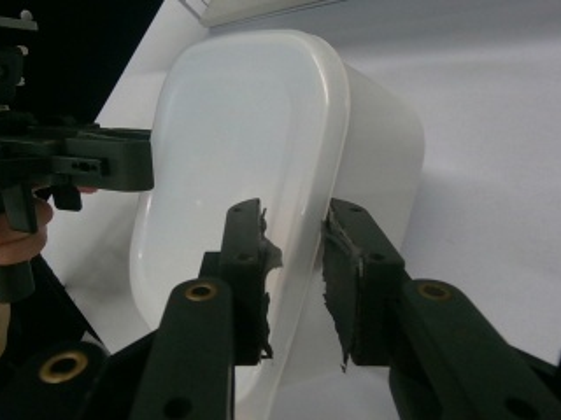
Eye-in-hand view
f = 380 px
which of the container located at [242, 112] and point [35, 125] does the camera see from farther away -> point [35, 125]
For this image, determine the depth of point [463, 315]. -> about 6.3 cm
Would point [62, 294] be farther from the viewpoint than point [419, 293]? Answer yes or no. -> yes
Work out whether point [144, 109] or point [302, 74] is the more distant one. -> point [144, 109]
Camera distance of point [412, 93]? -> about 19.9 cm
